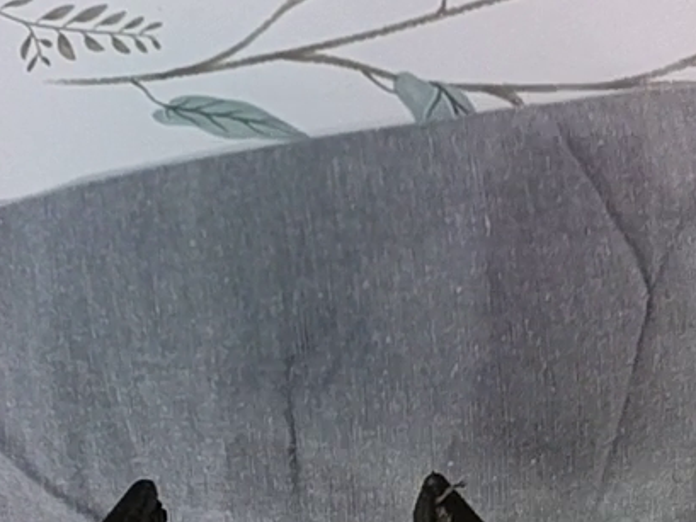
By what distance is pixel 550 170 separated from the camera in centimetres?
11.4

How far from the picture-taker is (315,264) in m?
0.12

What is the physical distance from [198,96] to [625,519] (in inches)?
5.35

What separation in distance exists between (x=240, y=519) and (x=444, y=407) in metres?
0.05

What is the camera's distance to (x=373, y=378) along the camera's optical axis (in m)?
0.12

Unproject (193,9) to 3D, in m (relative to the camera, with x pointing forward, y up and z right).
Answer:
(0.122, 0.058, -0.035)

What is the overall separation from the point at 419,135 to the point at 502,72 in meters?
0.02

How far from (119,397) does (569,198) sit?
108 mm

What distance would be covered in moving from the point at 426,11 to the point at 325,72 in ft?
0.09

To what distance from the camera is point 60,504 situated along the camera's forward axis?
12.8cm

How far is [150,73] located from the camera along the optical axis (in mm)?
124

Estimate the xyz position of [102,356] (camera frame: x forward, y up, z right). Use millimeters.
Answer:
(125, -23, -56)

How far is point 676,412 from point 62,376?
142mm

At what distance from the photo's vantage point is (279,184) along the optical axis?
0.12 m

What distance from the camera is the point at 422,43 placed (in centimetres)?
11.6

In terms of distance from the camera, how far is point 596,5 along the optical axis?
11.2 cm

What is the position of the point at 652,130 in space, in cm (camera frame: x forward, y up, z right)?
(11.1, 2.6, 6.6)

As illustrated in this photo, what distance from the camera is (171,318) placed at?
0.405 feet
